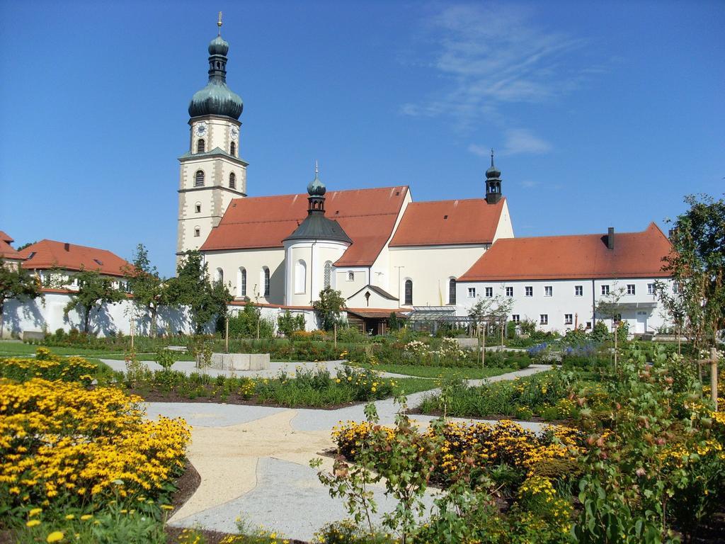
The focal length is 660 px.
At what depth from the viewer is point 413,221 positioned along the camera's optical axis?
55312 millimetres

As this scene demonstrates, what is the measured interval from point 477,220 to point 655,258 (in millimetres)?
13680

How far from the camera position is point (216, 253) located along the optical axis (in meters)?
59.9

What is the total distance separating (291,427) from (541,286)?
128 ft

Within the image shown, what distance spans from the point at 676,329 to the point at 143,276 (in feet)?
106

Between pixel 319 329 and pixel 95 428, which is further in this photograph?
pixel 319 329

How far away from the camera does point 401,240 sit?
53.9 metres

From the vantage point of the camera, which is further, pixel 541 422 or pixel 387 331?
pixel 387 331

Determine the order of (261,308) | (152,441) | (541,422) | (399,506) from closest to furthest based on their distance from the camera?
(399,506)
(152,441)
(541,422)
(261,308)

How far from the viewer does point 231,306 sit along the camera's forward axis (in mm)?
44531

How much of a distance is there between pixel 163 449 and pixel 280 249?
50806 mm

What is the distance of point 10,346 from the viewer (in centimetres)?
2781

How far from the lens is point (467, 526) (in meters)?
4.77

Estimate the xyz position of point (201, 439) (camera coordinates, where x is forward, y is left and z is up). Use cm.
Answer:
(985, 240, -250)

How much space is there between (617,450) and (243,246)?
54.4 m

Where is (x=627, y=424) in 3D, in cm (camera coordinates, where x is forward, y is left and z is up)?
(491, -197, -113)

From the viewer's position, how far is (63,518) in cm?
543

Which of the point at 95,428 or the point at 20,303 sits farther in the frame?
the point at 20,303

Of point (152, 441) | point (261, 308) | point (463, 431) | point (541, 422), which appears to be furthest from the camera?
point (261, 308)

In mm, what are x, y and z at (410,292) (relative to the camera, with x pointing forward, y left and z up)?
(53906, -3961, -1648)

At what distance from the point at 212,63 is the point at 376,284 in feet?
88.2

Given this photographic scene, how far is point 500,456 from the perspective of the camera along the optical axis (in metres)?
7.96

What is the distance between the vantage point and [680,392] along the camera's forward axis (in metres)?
7.47
